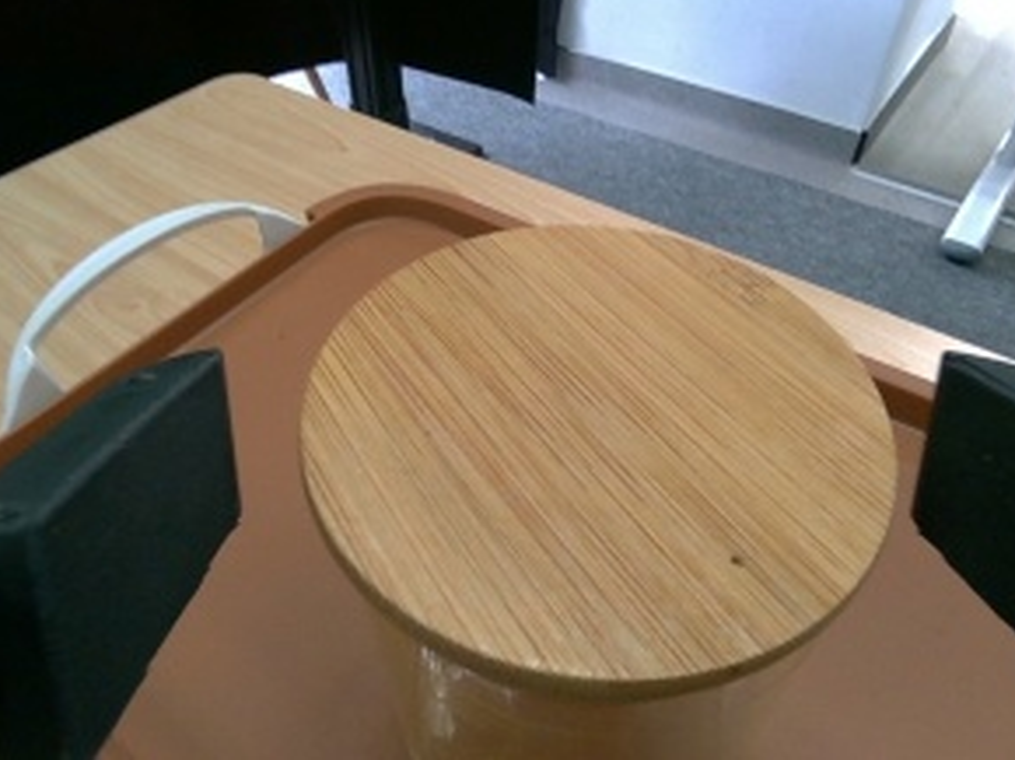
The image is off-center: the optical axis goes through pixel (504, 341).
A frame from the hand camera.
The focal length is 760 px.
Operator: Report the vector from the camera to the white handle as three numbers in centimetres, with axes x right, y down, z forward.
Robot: (-11.3, 1.2, 18.3)
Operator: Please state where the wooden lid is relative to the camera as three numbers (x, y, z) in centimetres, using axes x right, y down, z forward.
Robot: (1.0, 1.0, 8.3)
